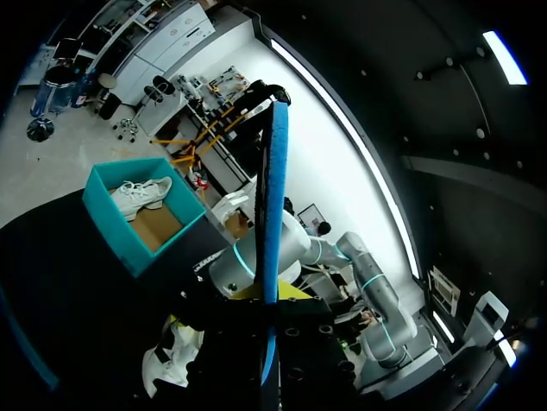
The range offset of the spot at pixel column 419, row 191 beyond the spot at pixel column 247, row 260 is 2.34 meters.
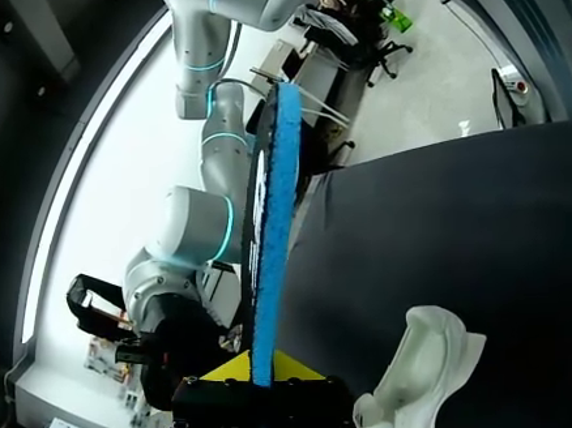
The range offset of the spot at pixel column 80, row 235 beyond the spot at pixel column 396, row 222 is 1.95 meters.
